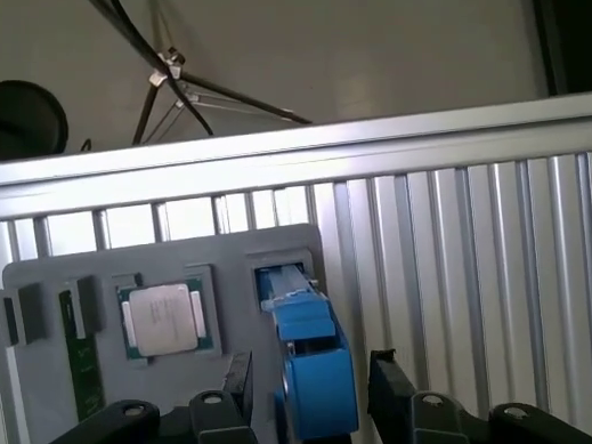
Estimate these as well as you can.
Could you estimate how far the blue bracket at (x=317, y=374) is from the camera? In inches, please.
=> around 5.4 inches
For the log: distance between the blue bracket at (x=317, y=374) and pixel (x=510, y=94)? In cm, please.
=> around 123.7 centimeters
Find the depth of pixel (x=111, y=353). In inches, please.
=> around 11.3 inches
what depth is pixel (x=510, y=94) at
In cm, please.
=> around 118.5 centimeters
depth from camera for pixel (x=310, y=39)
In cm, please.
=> around 119.4 centimeters
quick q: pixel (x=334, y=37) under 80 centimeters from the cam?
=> no
